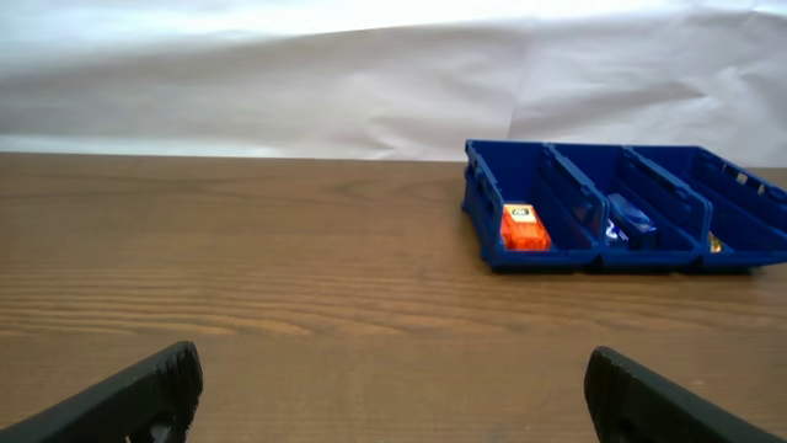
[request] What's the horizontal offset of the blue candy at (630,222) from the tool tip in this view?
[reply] Right: 9.3 inches
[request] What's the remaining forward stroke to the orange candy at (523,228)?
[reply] Roughly 11.6 inches
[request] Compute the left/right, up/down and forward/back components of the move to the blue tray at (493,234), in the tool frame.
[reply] Right: 3.4 inches / down: 4.3 inches / forward: 10.8 inches
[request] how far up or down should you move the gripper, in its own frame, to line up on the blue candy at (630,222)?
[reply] Down: 4.3 inches
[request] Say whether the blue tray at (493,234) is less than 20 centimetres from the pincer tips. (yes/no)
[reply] No
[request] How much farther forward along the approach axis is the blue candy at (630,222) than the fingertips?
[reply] Roughly 12.3 inches
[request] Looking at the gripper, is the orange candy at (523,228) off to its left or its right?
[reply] Right
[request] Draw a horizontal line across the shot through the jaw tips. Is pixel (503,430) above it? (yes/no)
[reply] No
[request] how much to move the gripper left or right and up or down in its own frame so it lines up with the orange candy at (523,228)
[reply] Right: 4.7 inches / down: 4.3 inches
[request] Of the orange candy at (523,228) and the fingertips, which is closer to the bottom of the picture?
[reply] The fingertips
